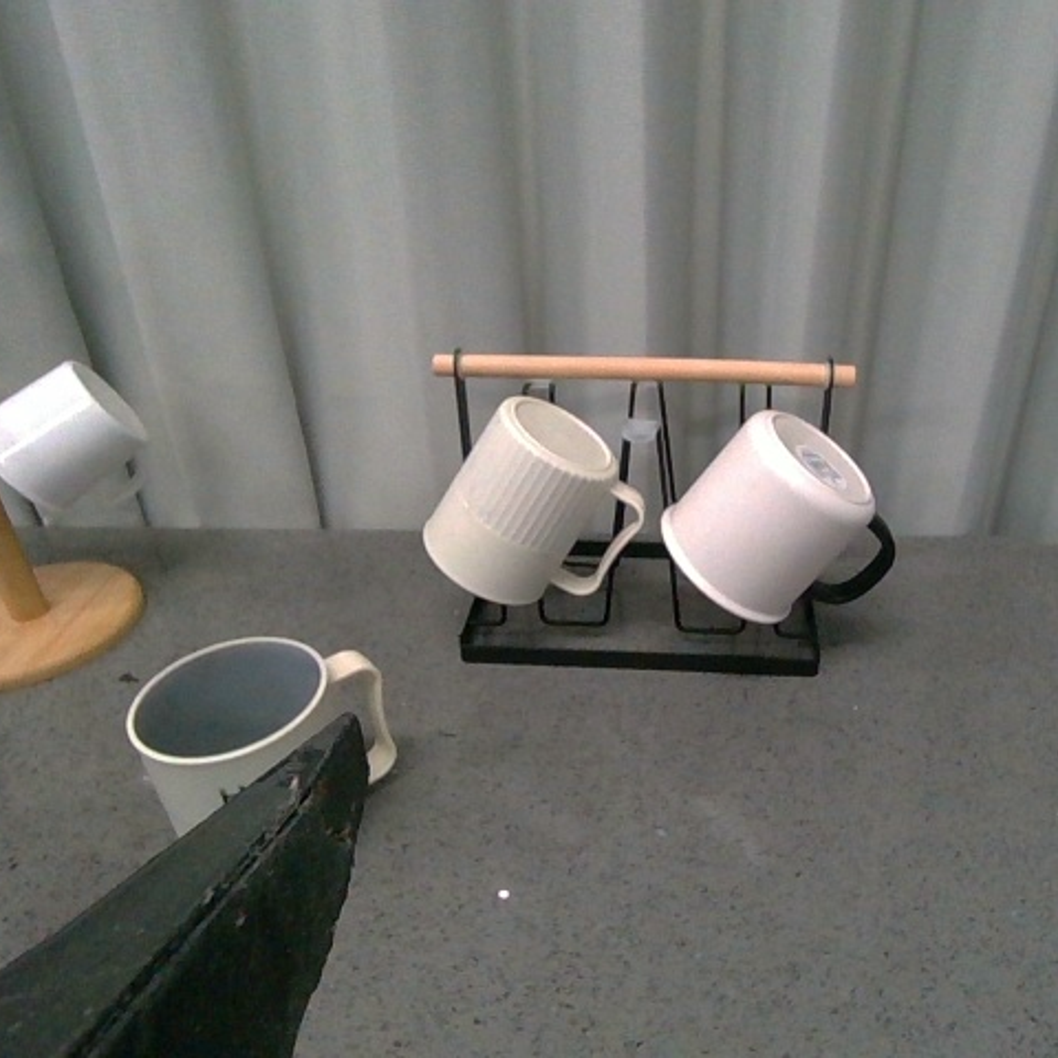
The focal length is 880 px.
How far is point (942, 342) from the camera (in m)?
0.64
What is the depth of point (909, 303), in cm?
64.2
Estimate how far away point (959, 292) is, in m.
0.62
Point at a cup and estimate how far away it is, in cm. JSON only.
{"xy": [508, 523], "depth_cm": 48.3}
